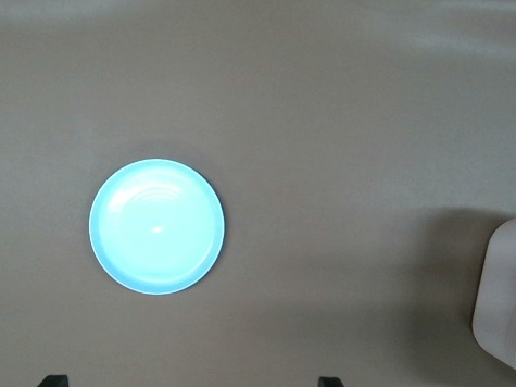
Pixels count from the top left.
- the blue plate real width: 19cm
